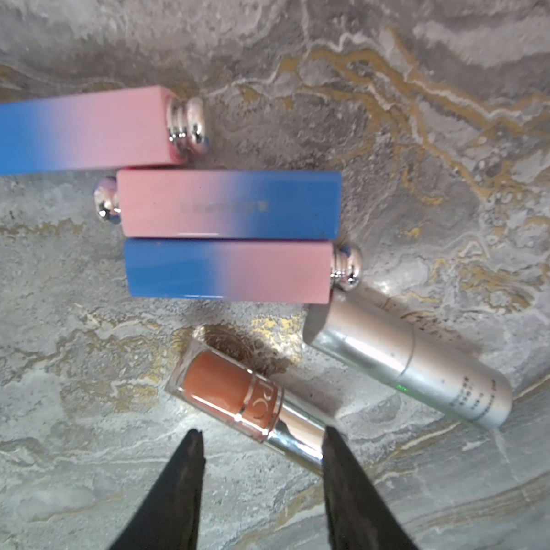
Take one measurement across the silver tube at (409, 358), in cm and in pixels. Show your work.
Real size ≈ 2.2 cm
Edge pixels: (394, 388), (424, 331)
Apparent size = √((424 - 394)² + (388 - 331)²) = 64 px
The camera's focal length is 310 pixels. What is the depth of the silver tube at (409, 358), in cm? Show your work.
Depth = focal length × real size / apparent size = 310 × 2.2 / 64 = 10.7 cm
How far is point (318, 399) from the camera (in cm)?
13.9
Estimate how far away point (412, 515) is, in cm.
15.6
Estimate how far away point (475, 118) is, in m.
0.102
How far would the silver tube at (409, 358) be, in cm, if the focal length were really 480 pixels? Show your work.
Depth = focal length × real size / apparent size = 480 × 2.2 / 64 = 16.5 cm
